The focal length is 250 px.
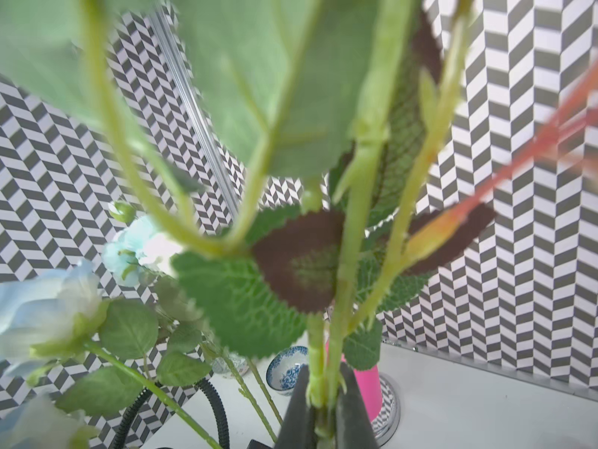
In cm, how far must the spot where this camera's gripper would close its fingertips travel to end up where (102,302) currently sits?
19.5

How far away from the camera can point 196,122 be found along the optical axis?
0.708 meters

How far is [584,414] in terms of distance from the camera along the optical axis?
39.5 cm

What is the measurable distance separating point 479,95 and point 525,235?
0.692 ft

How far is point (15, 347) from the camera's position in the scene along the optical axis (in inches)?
6.30

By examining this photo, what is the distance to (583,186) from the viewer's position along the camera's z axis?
1.093 ft

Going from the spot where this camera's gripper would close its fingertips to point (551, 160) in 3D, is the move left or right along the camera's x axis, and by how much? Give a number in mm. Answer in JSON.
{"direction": "right", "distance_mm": 337}

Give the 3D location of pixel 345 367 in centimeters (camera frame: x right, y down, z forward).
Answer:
(1.6, 4.5, 8.5)

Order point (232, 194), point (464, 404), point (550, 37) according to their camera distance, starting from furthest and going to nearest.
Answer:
1. point (232, 194)
2. point (464, 404)
3. point (550, 37)

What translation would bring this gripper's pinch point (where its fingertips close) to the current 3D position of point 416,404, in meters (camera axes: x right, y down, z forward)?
(0.220, 0.267, 0.381)

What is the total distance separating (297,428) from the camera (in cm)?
6.3

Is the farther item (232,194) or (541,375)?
(232,194)

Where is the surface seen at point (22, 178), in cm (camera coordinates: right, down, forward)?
(-54.8, -8.5, 49.4)

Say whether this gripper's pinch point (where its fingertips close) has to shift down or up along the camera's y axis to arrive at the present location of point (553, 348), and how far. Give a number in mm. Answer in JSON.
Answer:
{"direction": "down", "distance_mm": 143}

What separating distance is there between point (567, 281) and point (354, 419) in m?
0.501

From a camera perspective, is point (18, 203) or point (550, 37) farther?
point (18, 203)

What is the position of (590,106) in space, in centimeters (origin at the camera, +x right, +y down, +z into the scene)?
(34.9, -13.3, 30.4)

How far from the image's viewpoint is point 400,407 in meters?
0.476

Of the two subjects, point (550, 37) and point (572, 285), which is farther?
point (572, 285)

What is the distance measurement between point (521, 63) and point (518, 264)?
0.274m

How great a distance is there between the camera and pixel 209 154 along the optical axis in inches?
29.22

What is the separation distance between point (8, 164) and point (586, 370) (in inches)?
42.43

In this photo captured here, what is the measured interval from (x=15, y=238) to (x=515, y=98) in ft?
2.902

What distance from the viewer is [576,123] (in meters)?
0.317

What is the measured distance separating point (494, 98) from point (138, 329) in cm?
49.8

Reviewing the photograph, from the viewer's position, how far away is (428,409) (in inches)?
18.16

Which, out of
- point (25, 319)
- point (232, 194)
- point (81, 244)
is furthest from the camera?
point (232, 194)
